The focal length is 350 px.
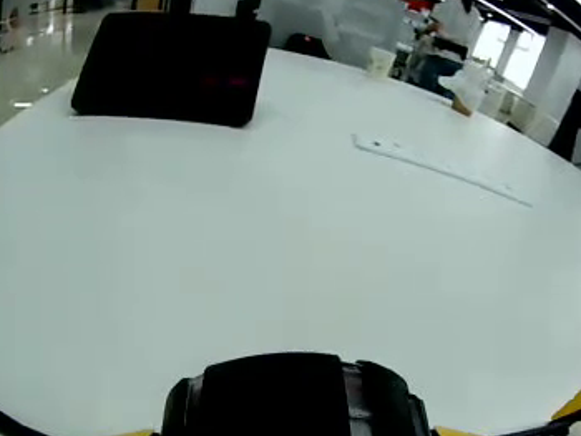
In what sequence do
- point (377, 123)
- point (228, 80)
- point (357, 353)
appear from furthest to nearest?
point (377, 123) > point (228, 80) > point (357, 353)

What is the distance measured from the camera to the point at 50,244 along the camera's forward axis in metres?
0.205

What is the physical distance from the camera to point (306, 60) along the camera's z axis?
0.865m

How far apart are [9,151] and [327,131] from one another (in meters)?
0.392

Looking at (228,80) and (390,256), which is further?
(228,80)

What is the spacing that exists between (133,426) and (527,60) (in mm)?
7411

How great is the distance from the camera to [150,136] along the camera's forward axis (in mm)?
351

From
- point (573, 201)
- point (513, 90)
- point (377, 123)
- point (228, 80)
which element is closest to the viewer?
point (228, 80)

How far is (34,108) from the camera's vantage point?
0.383 m

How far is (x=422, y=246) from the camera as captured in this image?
29.4cm

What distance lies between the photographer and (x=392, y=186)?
37.2 cm

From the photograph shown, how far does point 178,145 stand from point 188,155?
2.5 centimetres

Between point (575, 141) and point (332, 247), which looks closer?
point (332, 247)

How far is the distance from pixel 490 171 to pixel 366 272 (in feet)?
1.384

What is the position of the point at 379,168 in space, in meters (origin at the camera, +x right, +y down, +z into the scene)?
(0.103, -0.060, 0.402)

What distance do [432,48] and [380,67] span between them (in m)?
2.325

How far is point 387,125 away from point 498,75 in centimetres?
664.5

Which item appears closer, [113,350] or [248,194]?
[113,350]

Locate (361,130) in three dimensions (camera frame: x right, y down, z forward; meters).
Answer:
(0.101, -0.130, 0.495)

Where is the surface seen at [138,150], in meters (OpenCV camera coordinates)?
(-0.150, -0.072, 0.324)

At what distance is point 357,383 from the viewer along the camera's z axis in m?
0.081

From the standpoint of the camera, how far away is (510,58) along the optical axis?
5.317 metres

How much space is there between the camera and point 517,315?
0.819 feet
